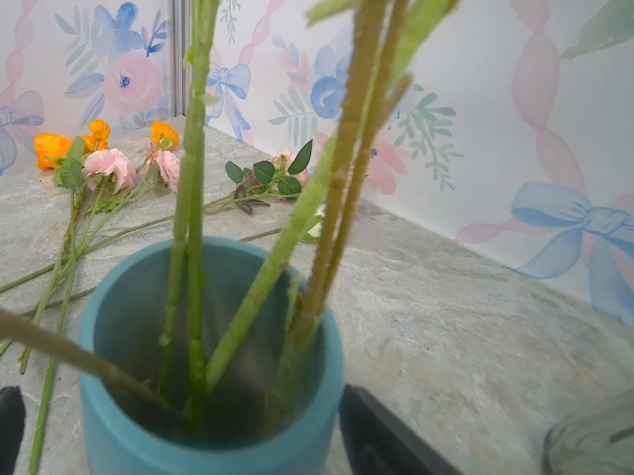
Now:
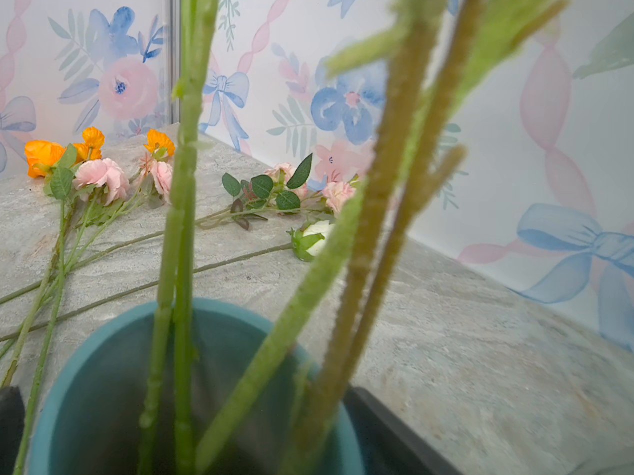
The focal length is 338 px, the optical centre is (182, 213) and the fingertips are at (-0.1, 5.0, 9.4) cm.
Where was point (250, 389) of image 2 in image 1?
[252, 305]
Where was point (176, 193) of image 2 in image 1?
[188, 141]
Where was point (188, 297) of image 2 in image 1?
[199, 234]
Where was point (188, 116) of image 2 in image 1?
[198, 76]
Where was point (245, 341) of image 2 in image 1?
[247, 270]
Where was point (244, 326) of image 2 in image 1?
[246, 256]
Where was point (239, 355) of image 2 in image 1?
[242, 285]
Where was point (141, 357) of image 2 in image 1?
[159, 289]
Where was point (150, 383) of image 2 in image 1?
[168, 308]
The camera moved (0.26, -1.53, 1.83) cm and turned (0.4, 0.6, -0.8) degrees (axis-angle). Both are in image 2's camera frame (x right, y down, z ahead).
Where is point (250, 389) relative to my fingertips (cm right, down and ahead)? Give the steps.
Same point in image 1: (252, 305)
Lens distortion: small
Corrected for the turn = (252, 305) rotated by (-0.4, -0.6, 0.8) degrees = (247, 308)
Disparity in y = 308 - 389 = -81 px
Pixels from centre = 308 - 213 = 95 px
Depth = (focal length * move down - pixels from centre * move ahead) / disparity = (338 * (-1.53) - 95 * 1.83) / (-81) = (-517.14 - 173.85) / (-81) = -690.99 / (-81) = 8.5 cm
Right of the camera: about 1.7 cm
Down from the camera: about 4.2 cm
Offset = (right, down, depth) - fingertips = (1.7, 4.2, 8.5) - (-0.1, 5.0, 9.4) = (1.8, -0.8, -0.9) cm
Between the fingers? maybe
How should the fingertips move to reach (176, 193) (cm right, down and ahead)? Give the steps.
Same point in image 1: (188, 141)
Lens distortion: small
Corrected for the turn = (188, 141) rotated by (-0.4, -0.6, 0.8) degrees = (185, 144)
Disparity in y = 144 - 193 = -49 px
Pixels from centre = 144 - 213 = -69 px
Depth = (focal length * move down - pixels from centre * move ahead) / disparity = (338 * (-1.53) - (-69) * 1.83) / (-49) = (-517.14 - (-126.27)) / (-49) = -390.87 / (-49) = 8.0 cm
Right of the camera = (x - centre x) * depth / focal length = (176 - 182) * 8.0 / 338 = -0.1 cm
Down from the camera = (y - centre y) * depth / focal length = (193 - 213) * 8.0 / 338 = -0.5 cm
Offset = (right, down, depth) - fingertips = (-0.1, -0.5, 8.0) - (-0.1, 5.0, 9.4) = (0.0, -5.5, -1.4) cm
Between the fingers? no
